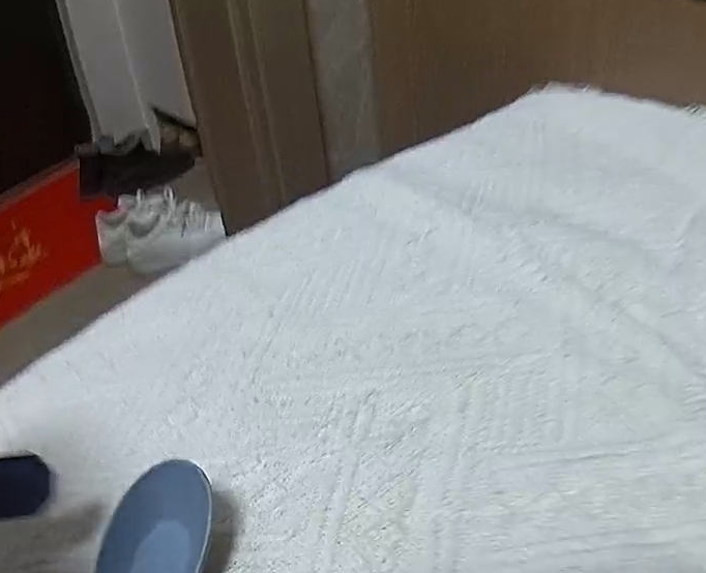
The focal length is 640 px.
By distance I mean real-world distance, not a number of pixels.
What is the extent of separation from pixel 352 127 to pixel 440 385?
0.44 meters

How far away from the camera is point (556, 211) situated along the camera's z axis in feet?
0.94

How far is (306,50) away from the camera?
536mm

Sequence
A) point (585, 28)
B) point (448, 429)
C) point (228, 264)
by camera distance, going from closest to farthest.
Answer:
point (448, 429) → point (228, 264) → point (585, 28)

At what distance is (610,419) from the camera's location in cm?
19.0

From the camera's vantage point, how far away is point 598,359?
0.696ft

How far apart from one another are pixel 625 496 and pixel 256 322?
155 mm

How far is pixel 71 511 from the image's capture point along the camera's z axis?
0.19 metres

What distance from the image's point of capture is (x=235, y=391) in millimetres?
226

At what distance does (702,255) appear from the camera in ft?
0.83

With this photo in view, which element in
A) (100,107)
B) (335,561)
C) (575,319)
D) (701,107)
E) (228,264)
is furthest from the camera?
(100,107)

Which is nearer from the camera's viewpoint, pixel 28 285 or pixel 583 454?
pixel 583 454

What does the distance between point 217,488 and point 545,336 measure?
0.414ft

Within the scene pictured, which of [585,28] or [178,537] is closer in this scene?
[178,537]

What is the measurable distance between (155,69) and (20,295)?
762 mm

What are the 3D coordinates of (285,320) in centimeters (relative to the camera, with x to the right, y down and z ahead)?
(-2.7, 1.3, 25.3)

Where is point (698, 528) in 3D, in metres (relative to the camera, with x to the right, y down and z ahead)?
(0.099, 0.066, 0.154)

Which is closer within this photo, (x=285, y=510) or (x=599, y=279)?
(x=285, y=510)

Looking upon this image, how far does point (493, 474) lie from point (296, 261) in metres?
0.14

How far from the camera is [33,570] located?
0.18 metres

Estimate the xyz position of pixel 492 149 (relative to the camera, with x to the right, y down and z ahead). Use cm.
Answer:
(7.4, -7.8, 34.5)

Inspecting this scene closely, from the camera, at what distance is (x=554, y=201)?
0.30m

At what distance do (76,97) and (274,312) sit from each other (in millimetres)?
1795
